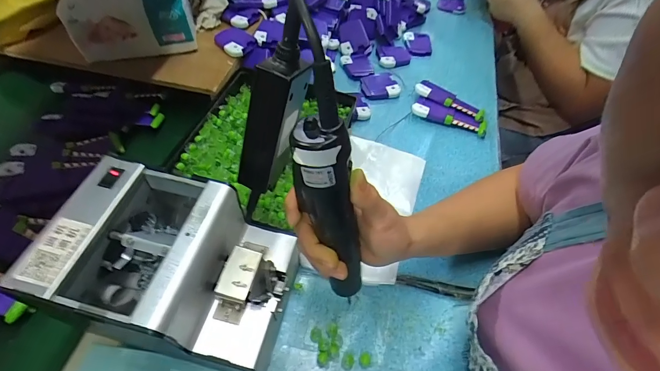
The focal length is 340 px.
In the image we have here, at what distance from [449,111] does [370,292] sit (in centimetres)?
34.2

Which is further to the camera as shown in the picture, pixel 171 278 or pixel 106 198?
pixel 106 198

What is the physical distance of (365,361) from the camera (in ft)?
1.133

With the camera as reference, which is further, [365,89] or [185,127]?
[365,89]

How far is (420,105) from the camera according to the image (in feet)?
1.868

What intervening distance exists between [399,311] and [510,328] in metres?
0.138

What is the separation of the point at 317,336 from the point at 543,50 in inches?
28.77

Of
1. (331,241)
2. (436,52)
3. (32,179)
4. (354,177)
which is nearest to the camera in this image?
(354,177)

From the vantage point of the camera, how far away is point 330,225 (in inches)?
10.24

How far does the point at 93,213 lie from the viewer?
0.269 meters

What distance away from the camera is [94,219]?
0.267m

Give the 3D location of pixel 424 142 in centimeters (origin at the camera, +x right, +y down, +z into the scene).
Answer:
(14.9, -6.9, 54.0)

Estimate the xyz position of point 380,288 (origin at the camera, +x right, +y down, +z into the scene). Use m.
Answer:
(0.058, 0.119, 0.394)

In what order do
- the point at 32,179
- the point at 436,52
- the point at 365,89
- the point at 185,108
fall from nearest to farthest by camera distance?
the point at 32,179 < the point at 185,108 < the point at 365,89 < the point at 436,52

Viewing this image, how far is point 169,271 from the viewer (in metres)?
0.246

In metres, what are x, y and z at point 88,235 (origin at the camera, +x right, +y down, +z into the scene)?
(-0.184, 0.038, 0.260)

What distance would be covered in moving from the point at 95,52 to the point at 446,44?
0.659 meters

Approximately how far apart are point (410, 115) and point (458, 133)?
82 millimetres

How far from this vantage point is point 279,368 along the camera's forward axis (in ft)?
1.122

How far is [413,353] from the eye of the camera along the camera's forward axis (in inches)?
14.13

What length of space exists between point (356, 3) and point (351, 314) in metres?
0.625

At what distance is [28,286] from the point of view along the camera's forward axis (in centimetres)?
23.5

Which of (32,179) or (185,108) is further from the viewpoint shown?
(185,108)
